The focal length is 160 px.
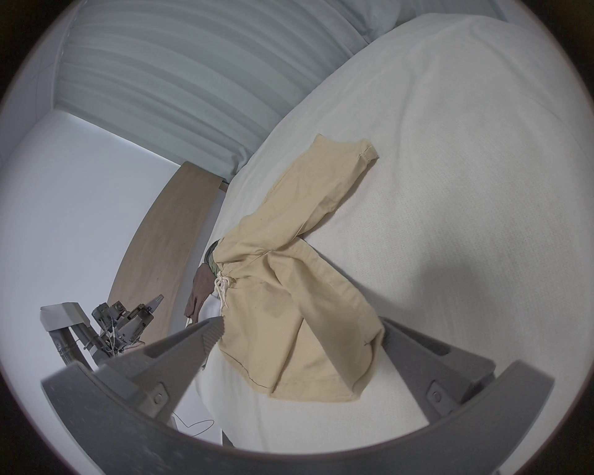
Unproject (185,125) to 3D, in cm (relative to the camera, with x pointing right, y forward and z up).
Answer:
(-84.0, 90.6, 85.3)

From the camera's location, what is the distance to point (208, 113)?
874 mm

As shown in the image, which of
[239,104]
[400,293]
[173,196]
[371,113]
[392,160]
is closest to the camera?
[400,293]

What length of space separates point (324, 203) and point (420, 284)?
0.138m

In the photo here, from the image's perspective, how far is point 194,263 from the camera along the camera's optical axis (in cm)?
96.3

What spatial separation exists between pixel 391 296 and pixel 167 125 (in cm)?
158.9

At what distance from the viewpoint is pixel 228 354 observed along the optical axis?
26.6 cm

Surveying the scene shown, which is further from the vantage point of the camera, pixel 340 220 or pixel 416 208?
pixel 340 220

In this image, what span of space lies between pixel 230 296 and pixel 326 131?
0.450m

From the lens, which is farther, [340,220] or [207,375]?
[207,375]

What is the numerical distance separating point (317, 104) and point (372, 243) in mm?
647

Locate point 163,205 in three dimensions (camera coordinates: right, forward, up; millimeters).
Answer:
(-950, 934, 236)

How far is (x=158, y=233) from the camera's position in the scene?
2.799 feet

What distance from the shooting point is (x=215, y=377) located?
0.292m

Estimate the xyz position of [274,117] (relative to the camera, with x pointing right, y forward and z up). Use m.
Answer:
(-0.152, 0.953, 0.835)

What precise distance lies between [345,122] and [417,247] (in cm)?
30.7

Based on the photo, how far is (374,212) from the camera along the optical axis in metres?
0.162

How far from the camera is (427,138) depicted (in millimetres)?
130

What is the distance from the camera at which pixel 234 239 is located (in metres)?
0.432

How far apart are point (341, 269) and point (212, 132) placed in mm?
1377

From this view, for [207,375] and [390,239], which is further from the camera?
[207,375]

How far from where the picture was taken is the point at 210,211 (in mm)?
1186

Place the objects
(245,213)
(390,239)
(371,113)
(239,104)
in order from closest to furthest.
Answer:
(390,239) → (371,113) → (245,213) → (239,104)
